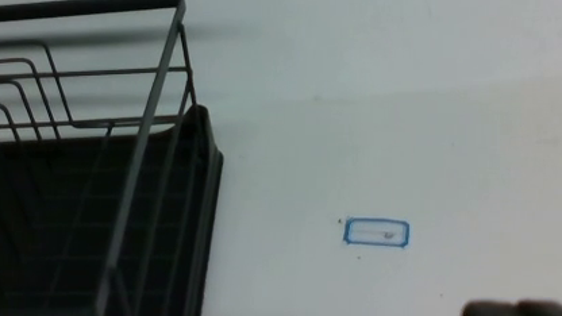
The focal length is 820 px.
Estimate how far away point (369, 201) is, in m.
0.52
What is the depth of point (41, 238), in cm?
51.7
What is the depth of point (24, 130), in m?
0.63
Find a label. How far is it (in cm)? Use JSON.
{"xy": [374, 231], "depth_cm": 50.2}
